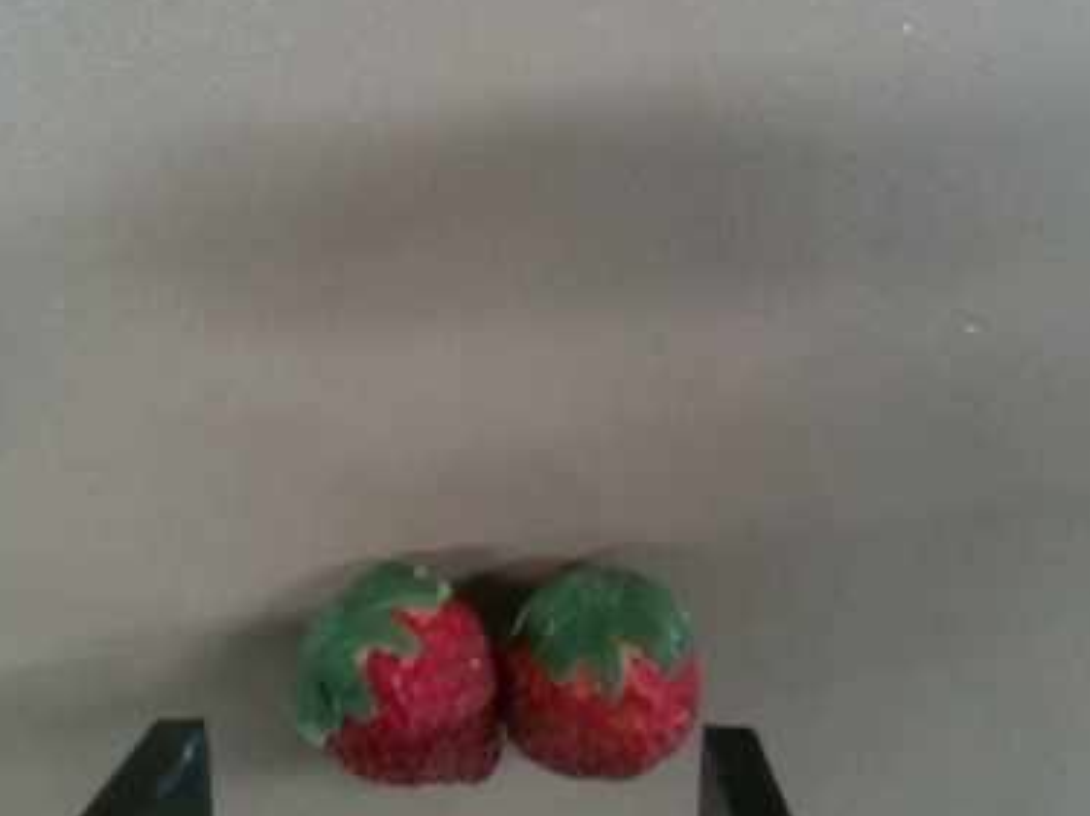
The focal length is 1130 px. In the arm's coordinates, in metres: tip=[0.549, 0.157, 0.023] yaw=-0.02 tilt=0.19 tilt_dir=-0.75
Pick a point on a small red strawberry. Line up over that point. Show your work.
Small red strawberry: at (598, 668)
Going straight down, the gripper lands at: (462, 761)
Error right in the picture ≈ 0.021 m
Error up in the picture ≈ 0.013 m
Picture right, in the arm's axes = (cos(yaw), sin(yaw)) = (cos(-0.02), sin(-0.02)) = (1.000, -0.020)
Picture up, in the arm's axes = (-sin(yaw), cos(yaw)) = (0.020, 1.000)
Move = error right · picture right + error up · picture up = 0.021 · (1.000, -0.020) + 0.013 · (0.020, 1.000) = (0.021, 0.013) m
New position = tip + move = (0.549, 0.157) + (0.021, 0.013) = (0.570, 0.170) m
Length of the move = √(0.021² + 0.013²) = 0.025 m
Lined up before moving (within 0.02 m)? 0.025 ≥ 0.02, so no
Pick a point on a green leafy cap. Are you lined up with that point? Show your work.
Green leafy cap: at (598, 610)
Going straight down, the gripper lands at: (462, 761)
Error right in the picture ≈ 0.022 m
Error up in the picture ≈ 0.020 m
Picture right, in the arm's axes = (cos(yaw), sin(yaw)) = (cos(-0.02), sin(-0.02)) = (1.000, -0.020)
Picture up, in the arm's axes = (-sin(yaw), cos(yaw)) = (0.020, 1.000)
Move = error right · picture right + error up · picture up = 0.022 · (1.000, -0.020) + 0.020 · (0.020, 1.000) = (0.022, 0.020) m
New position = tip + move = (0.549, 0.157) + (0.022, 0.020) = (0.571, 0.177) m
Length of the move = √(0.022² + 0.020²) = 0.030 m
Lined up (within 0.02 m)? 0.030 ≥ 0.02, so no
